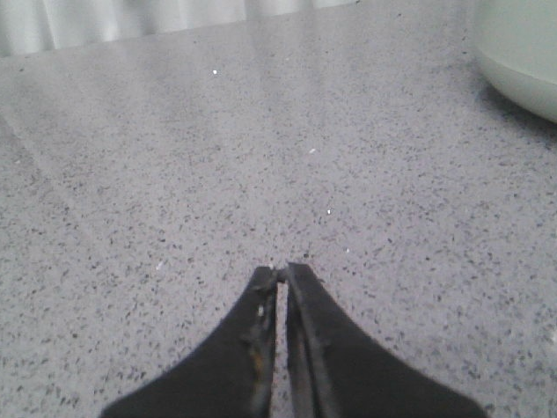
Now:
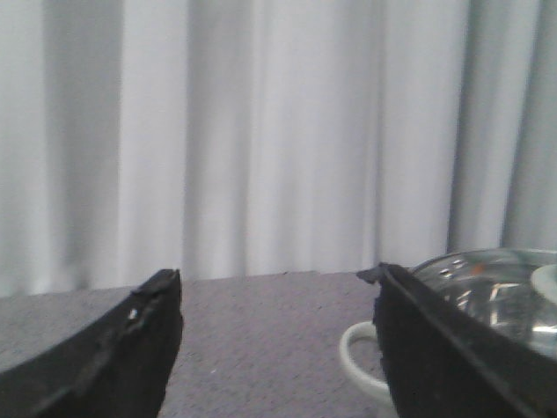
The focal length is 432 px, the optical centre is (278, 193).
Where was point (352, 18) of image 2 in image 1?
out of view
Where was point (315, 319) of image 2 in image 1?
[394, 21]
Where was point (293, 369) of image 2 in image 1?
[370, 49]
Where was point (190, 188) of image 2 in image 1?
out of view
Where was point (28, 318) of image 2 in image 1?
[103, 53]
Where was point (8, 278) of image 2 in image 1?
[78, 26]
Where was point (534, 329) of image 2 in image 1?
out of view
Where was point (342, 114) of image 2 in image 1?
out of view
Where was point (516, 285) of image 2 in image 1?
out of view
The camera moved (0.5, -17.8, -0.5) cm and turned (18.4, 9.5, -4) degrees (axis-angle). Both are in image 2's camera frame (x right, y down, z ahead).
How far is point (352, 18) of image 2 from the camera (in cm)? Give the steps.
Same point in image 1: out of view, so can't triangulate
Depth by eye ≈ 57.0 cm
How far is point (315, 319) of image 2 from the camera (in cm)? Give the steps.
Same point in image 1: (394, 21)
Lens distortion: small
With the camera's turn undone = (394, 21) rotated by (-18.4, -9.5, 4) degrees = (320, 176)
Shift in y = 176 - 319 = -143 px
Pixels from centre = 176 - 193 = -17 px
Depth = (focal length · move down - pixels from centre · move ahead) / shift = (432 · (-17.8) - (-17) · (-0.5)) / (-143) = (-7689.6 - 8.5) / (-143) = -7698.1 / (-143) = 53.8 cm
